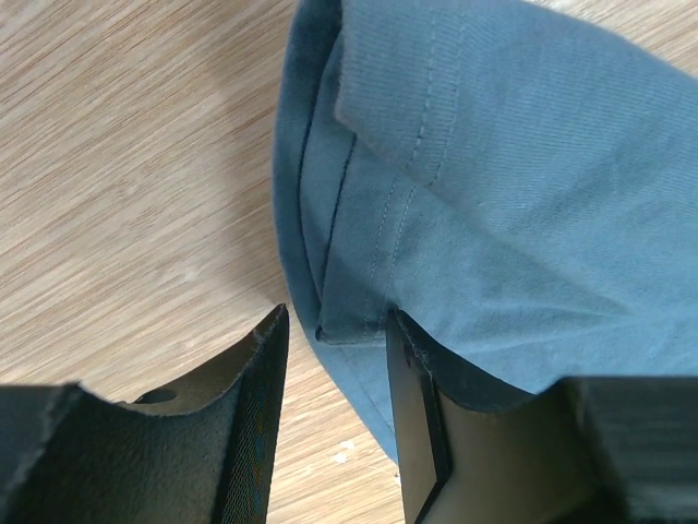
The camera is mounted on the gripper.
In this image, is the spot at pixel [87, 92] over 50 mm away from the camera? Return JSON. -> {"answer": true}
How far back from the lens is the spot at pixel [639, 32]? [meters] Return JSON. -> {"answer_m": 0.119}
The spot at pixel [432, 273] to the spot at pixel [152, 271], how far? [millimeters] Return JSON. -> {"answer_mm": 93}
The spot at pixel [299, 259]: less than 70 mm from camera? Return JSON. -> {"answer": false}
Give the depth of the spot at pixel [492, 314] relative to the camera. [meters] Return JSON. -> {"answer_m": 0.153}
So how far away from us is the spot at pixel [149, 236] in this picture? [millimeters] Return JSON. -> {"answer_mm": 135}
